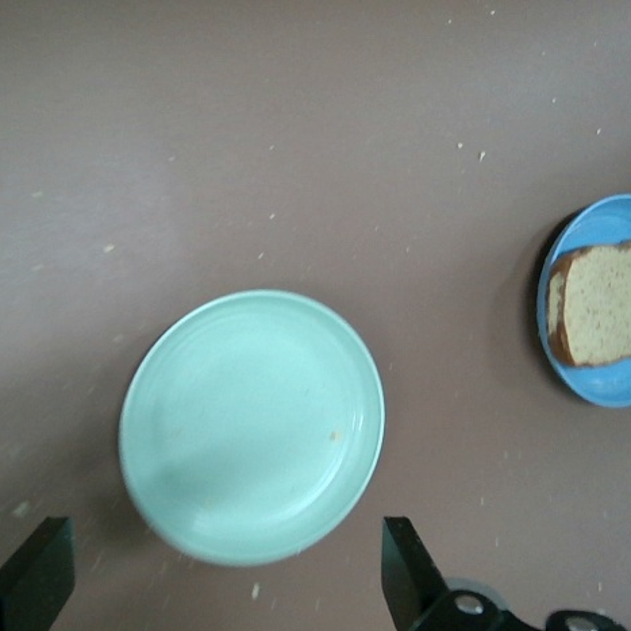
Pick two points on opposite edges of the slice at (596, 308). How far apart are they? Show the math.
Actual size ~ 10.5 cm
Opposite edges: (595, 246), (598, 364)
Apparent size = sqrt((598 - 595)**2 + (364 - 246)**2) = 118 px
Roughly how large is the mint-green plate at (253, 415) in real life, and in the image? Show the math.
Actual size ~ 20.2 cm
Opposite edges: (251, 291), (251, 564)
Apparent size = 564 - 291 = 273 px
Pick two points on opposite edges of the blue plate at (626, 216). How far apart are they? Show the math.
Actual size ~ 19.6 cm
Opposite edges: (613, 196), (613, 406)
Apparent size = 406 - 196 = 210 px
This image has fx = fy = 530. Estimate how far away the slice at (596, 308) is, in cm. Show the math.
Distance from the camera = focal length * actual size / apparent size = 530 * 10.5 / 118 = 47.2 cm
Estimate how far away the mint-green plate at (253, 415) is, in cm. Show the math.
Distance from the camera = focal length * actual size / apparent size = 530 * 20.2 / 273 = 39.2 cm
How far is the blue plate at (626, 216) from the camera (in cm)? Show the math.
Distance from the camera = focal length * actual size / apparent size = 530 * 19.6 / 210 = 49.5 cm
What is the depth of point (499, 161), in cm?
45.7
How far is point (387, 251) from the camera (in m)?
0.428
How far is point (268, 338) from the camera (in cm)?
39.0
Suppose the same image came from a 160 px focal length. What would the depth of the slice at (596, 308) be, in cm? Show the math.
Distance from the camera = focal length * actual size / apparent size = 160 * 10.5 / 118 = 14.2 cm
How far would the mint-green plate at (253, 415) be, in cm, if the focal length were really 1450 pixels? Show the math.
Distance from the camera = focal length * actual size / apparent size = 1450 * 20.2 / 273 = 107.3 cm
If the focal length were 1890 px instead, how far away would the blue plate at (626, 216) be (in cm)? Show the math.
Distance from the camera = focal length * actual size / apparent size = 1890 * 19.6 / 210 = 176.4 cm
